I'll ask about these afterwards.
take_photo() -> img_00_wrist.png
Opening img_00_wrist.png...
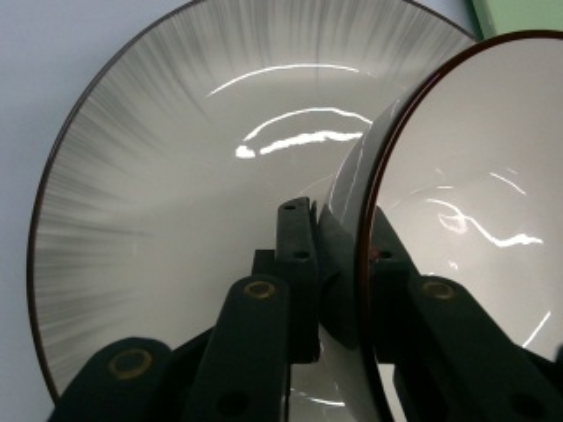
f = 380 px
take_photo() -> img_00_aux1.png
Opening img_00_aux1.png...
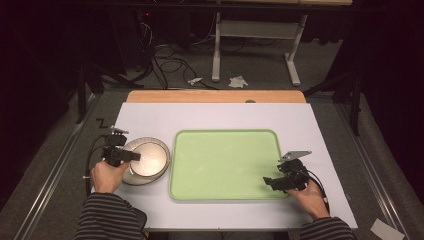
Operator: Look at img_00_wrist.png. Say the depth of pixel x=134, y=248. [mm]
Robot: 182 mm
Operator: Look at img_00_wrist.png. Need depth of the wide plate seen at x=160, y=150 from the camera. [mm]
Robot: 191 mm
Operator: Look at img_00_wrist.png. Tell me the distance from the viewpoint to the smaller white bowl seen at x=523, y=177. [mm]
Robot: 168 mm
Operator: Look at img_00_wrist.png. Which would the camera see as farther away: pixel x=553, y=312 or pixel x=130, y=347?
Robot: pixel x=553, y=312
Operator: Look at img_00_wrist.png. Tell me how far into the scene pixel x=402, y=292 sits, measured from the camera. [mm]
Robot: 77 mm
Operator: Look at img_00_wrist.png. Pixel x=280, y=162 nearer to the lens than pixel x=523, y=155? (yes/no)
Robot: no
